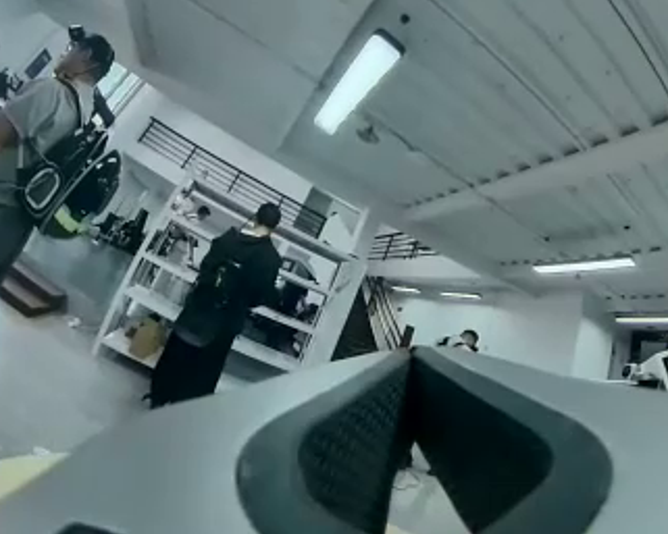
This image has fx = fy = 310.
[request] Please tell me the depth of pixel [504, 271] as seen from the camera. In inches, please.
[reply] 168.9 inches
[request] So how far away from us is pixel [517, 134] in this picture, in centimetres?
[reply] 195.7 centimetres
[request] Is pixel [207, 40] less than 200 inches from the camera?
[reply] yep
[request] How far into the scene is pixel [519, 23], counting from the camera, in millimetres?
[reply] 1147 millimetres
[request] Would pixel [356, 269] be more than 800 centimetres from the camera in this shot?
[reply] nope
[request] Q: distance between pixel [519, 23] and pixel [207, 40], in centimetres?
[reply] 264.5 centimetres
